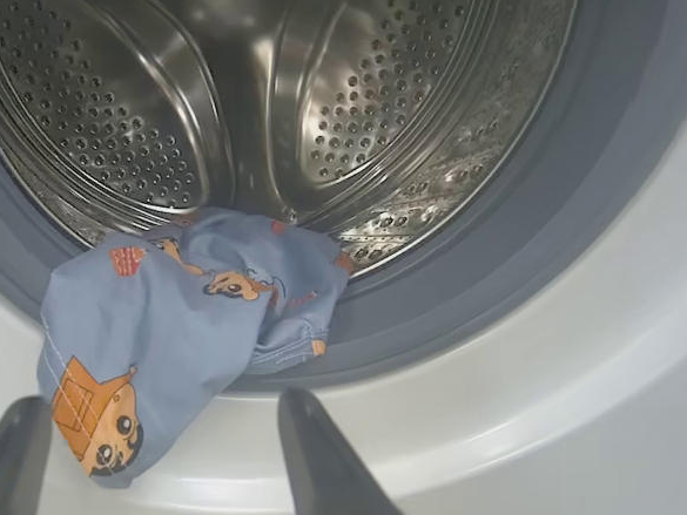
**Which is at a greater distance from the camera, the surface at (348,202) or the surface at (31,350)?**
The surface at (348,202)

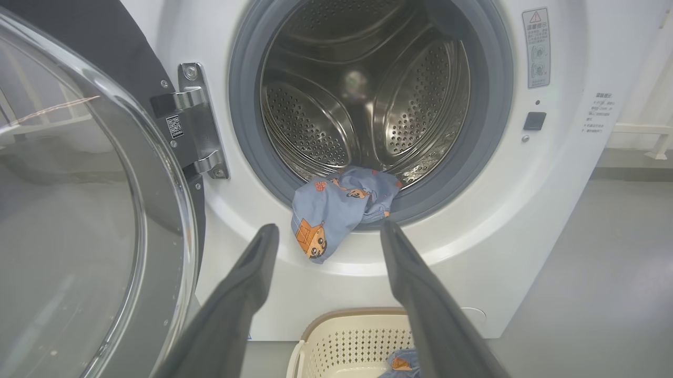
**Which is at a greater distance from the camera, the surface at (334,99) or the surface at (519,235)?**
The surface at (334,99)

